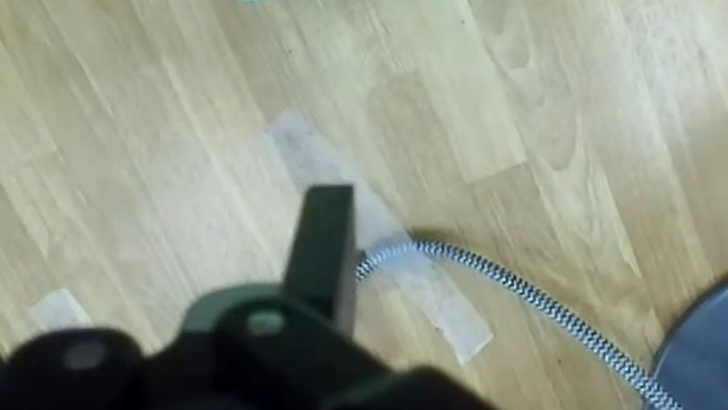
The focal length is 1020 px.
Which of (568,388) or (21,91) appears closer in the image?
(21,91)

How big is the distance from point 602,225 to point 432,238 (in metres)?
0.069

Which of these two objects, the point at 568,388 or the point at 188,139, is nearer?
the point at 188,139

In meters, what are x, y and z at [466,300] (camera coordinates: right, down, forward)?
(0.042, 0.039, 0.423)

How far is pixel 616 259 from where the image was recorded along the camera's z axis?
0.413 m

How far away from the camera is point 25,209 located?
413mm

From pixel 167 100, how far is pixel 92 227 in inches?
2.42

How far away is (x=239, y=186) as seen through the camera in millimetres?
407

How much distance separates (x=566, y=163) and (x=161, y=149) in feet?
0.517

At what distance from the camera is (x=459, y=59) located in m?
0.383

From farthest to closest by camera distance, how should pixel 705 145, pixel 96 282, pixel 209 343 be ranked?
pixel 96 282
pixel 705 145
pixel 209 343

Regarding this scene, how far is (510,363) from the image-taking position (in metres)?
0.434

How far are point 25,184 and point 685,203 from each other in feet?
0.852

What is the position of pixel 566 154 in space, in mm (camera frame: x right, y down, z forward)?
(80, -20, 396)

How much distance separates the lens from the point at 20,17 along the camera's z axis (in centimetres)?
38.4

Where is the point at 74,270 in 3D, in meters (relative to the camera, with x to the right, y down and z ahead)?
(-0.115, 0.025, 0.423)

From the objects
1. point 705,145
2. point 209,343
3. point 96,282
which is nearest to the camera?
point 209,343

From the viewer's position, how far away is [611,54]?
0.380 metres

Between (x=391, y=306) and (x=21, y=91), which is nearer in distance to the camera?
(x=21, y=91)

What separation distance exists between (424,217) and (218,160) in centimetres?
8.4

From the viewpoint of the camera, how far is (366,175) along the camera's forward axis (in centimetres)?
40.3

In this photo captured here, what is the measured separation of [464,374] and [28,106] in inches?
8.09

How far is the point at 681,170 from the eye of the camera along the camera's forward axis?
396 mm
